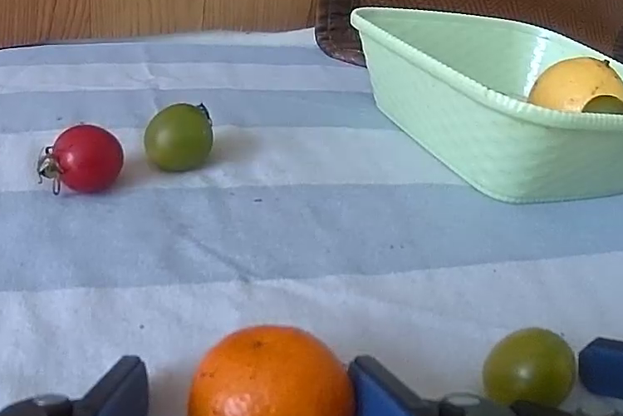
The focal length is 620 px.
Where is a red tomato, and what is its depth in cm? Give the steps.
Location: (85, 160)
Edge pixels: (58, 137), (108, 187)
Apparent size = sqrt((108 - 58)^2 + (187 - 137)^2) = 71 px
True size ≈ 2.9 cm
Distance = focal length * true size / apparent size = 620 * 2.9 / 71 = 25.3 cm
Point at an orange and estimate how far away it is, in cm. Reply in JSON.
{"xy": [270, 392], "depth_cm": 13.0}
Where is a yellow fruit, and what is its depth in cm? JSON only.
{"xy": [574, 81], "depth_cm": 29.1}
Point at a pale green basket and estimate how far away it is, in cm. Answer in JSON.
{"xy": [449, 76], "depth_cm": 25.9}
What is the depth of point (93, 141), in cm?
23.8
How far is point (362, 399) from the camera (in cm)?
13.7
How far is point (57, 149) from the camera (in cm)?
23.6
